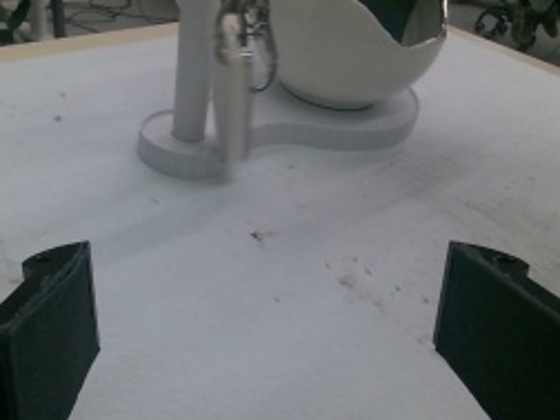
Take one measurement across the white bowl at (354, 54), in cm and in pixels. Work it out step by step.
Physical size ≈ 10.2 cm
Edge pixels: (278, 54), (436, 54)
Apparent size = 436 - 278 = 158 px
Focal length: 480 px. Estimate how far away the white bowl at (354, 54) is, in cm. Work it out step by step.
Depth = focal length · physical size / apparent size = 480 · 10.2 / 158 = 31.0 cm
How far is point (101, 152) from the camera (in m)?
0.287
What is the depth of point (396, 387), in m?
0.194
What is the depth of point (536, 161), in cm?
37.0
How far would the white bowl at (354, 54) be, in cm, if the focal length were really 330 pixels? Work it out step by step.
Depth = focal length · physical size / apparent size = 330 · 10.2 / 158 = 21.3 cm
